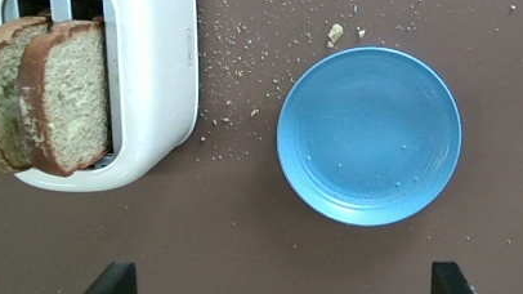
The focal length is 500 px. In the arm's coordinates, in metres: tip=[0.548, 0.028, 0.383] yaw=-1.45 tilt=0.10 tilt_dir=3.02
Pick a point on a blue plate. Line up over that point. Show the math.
Blue plate: pixel (370, 137)
Spot straight below the gripper: (315, 77)
Error right in the image: about 0.058 m
Error up in the image: about -0.070 m
Image right, in the arm's axes = (cos(yaw), sin(yaw)) = (cos(-1.45), sin(-1.45)) = (0.121, -0.993)
Image up, in the arm's axes = (-sin(yaw), cos(yaw)) = (0.993, 0.121)
Move = error right * image right + error up * image up = 0.058 * (0.121, -0.993) + (-0.070) * (0.993, 0.121) = (-0.062, -0.066) m
New position = tip + move = (0.548, 0.028) + (-0.062, -0.066) = (0.486, -0.038) m
Length of the move = sqrt((-0.062)^2 + (-0.066)^2) = 0.091 m
Already lined up (within 0.02 m)? 0.091 >= 0.02, so no
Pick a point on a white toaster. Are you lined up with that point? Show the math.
White toaster: pixel (152, 27)
Spot straight below the gripper: (315, 77)
Error right in the image: about -0.127 m
Error up in the image: about 0.065 m
Image right, in the arm's axes = (cos(yaw), sin(yaw)) = (cos(-1.45), sin(-1.45)) = (0.121, -0.993)
Image up, in the arm's axes = (-sin(yaw), cos(yaw)) = (0.993, 0.121)
Move = error right * image right + error up * image up = -0.127 * (0.121, -0.993) + 0.065 * (0.993, 0.121) = (0.049, 0.134) m
New position = tip + move = (0.548, 0.028) + (0.049, 0.134) = (0.597, 0.162) m
Length of the move = sqrt(0.049^2 + 0.134^2) = 0.143 m
Lined up (within 0.02 m)? 0.143 >= 0.02, so no
